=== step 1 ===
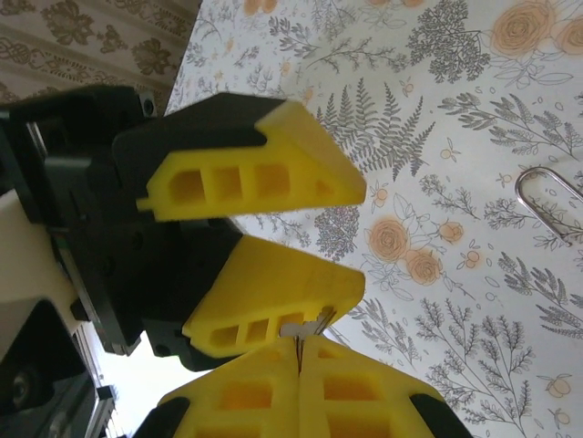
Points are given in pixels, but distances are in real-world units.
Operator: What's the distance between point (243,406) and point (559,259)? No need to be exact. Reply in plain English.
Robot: approx 10 inches
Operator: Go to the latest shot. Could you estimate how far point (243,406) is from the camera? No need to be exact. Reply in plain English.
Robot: That's 3 inches.
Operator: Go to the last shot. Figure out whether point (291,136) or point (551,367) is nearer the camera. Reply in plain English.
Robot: Point (291,136) is closer to the camera.
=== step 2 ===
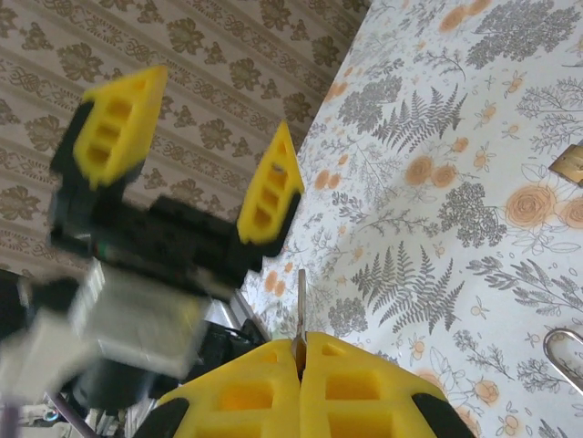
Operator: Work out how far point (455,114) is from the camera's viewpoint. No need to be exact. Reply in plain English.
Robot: The camera is 17 inches from point (455,114).
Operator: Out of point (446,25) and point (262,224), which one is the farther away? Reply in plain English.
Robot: It's point (446,25).
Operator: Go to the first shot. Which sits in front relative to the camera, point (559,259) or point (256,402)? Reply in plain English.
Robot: Going with point (256,402).
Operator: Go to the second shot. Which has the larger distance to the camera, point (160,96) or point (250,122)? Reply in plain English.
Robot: Point (250,122) is further away.
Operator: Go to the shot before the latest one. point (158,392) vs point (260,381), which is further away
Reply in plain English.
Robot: It's point (158,392).
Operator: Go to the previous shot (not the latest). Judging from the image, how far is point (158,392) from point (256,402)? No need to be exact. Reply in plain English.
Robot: roughly 25 inches
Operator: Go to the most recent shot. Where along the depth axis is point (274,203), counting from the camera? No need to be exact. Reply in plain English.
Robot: Around 7 inches.
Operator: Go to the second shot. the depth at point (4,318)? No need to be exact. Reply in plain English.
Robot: Approximately 8 inches.
